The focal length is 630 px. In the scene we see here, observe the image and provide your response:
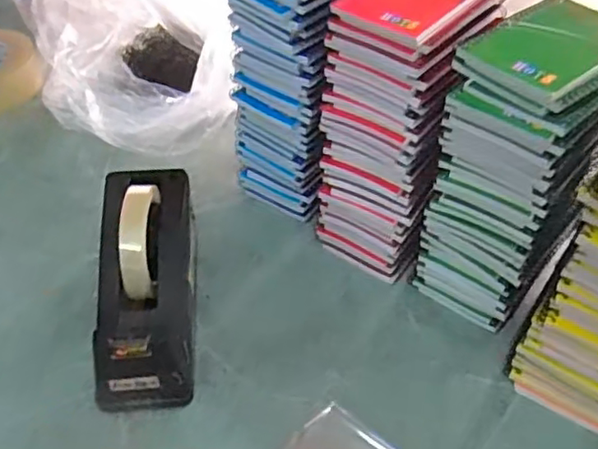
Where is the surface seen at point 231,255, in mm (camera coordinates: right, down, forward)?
(-69, 32, 642)

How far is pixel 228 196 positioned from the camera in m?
0.708

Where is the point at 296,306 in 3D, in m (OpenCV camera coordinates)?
(-0.002, 0.078, 0.605)

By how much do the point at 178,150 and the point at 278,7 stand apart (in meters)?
0.268

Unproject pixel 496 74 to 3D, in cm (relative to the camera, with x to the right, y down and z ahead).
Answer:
(14.0, -10.6, 44.7)

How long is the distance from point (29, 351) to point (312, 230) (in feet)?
0.981

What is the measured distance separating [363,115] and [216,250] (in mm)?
216

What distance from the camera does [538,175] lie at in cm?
45.1

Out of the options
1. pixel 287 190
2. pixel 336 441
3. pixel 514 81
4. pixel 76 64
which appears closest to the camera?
pixel 514 81

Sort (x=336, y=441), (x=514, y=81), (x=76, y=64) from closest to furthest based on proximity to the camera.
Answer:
(x=514, y=81)
(x=336, y=441)
(x=76, y=64)

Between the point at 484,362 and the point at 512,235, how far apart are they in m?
0.127

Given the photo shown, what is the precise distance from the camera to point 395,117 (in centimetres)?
50.8

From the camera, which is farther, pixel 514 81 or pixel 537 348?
pixel 537 348

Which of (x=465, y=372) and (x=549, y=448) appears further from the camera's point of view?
(x=465, y=372)

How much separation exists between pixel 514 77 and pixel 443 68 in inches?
2.37

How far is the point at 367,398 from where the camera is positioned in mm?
533

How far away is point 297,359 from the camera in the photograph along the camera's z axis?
1.845 feet

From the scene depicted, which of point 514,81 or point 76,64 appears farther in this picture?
point 76,64

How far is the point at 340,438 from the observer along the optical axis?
49.6cm

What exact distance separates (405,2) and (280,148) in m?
0.201

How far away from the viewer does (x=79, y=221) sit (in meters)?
0.679

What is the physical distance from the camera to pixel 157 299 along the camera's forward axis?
0.518 meters

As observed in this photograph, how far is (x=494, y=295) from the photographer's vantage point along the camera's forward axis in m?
0.561
